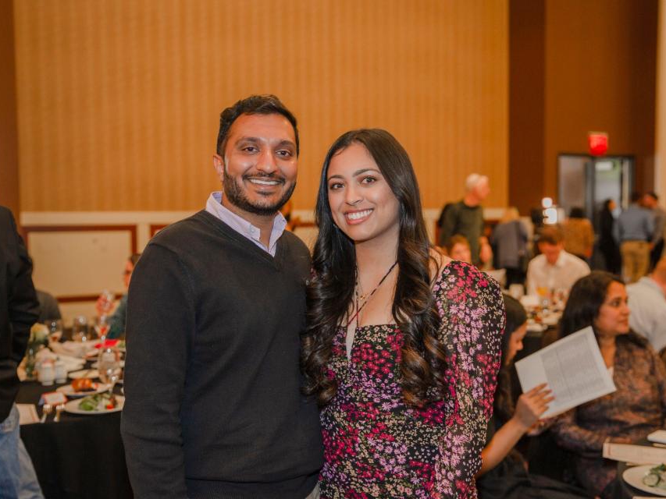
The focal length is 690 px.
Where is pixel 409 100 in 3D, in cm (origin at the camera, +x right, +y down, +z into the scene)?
(117, -228, 1053)

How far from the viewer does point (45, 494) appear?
9.04 feet

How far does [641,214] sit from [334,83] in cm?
599

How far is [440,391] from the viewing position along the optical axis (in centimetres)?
155

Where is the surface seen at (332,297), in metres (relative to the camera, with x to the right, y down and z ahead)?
(0.00, 0.12, 1.77)

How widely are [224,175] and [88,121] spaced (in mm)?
6846

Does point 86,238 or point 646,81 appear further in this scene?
point 646,81

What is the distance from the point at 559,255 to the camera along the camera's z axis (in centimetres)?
685

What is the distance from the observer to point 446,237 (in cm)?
782

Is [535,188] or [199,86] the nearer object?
[199,86]

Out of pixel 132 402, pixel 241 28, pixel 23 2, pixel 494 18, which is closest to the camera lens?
pixel 132 402

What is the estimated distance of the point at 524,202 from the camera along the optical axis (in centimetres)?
1175

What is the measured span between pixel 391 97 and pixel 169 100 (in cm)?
347

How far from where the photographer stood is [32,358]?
3538 millimetres

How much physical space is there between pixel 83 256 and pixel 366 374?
23.1 feet

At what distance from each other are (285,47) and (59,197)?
144 inches

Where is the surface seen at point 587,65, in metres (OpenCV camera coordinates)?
(4.57, -3.32, 12.44)

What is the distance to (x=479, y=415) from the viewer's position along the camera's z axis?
151 cm

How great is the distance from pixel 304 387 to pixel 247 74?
26.0ft

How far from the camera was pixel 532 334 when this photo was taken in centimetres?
496

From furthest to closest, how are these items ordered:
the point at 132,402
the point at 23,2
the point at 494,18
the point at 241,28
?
1. the point at 494,18
2. the point at 241,28
3. the point at 23,2
4. the point at 132,402

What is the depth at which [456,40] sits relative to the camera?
433 inches

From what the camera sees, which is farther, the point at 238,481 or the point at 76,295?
the point at 76,295
